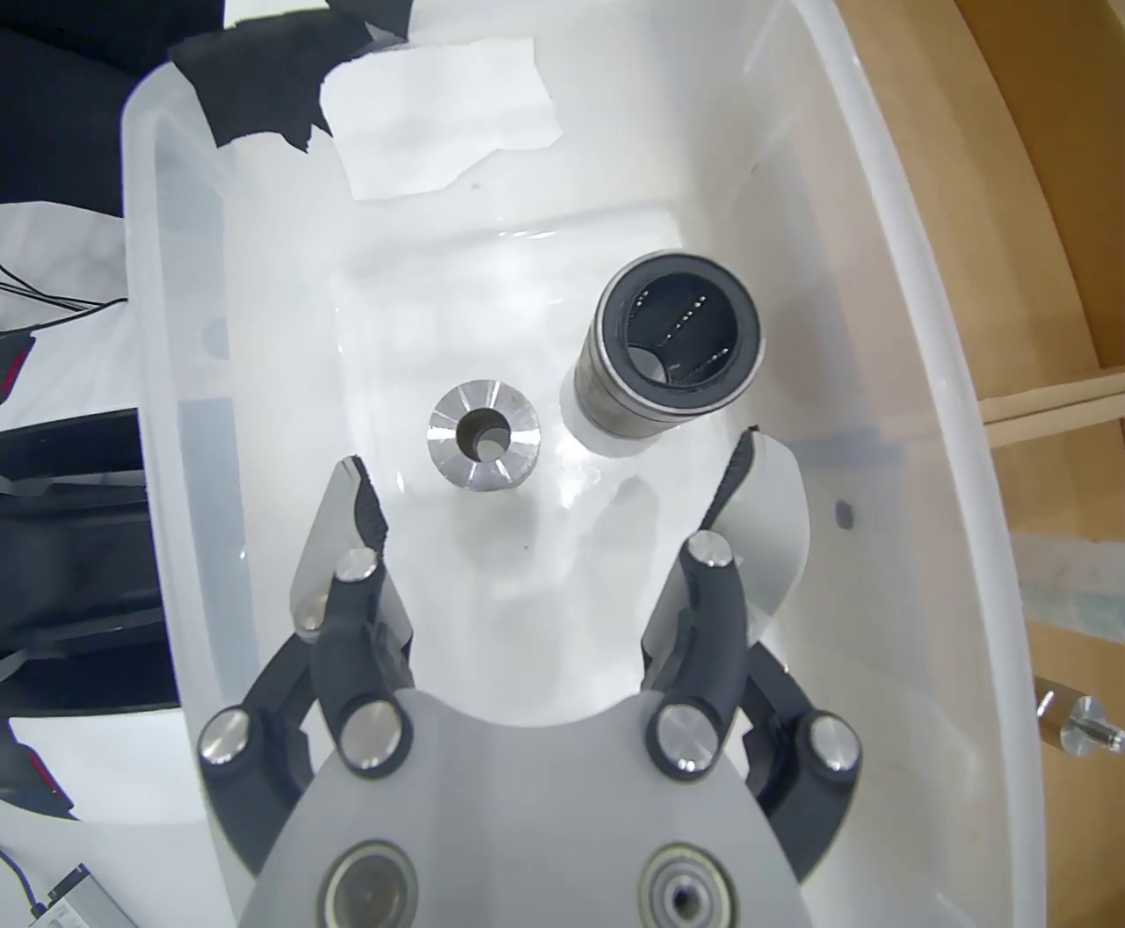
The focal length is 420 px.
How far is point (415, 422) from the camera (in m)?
0.190
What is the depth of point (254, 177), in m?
0.136
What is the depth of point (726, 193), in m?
0.163
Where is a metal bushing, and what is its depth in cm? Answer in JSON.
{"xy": [673, 346], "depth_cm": 15.5}
